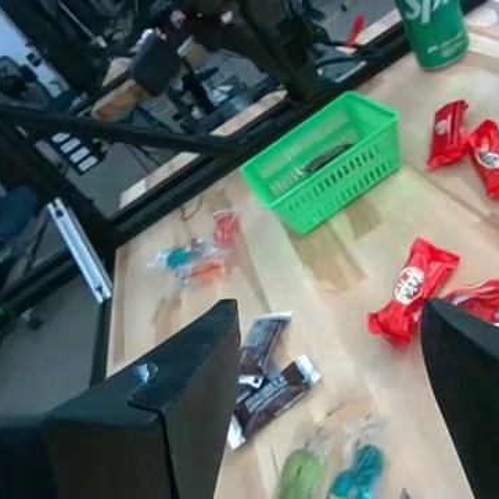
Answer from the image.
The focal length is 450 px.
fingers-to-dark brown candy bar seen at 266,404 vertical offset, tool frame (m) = 0.16 down
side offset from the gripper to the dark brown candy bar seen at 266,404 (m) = 0.03 left
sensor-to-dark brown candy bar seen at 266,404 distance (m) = 0.32
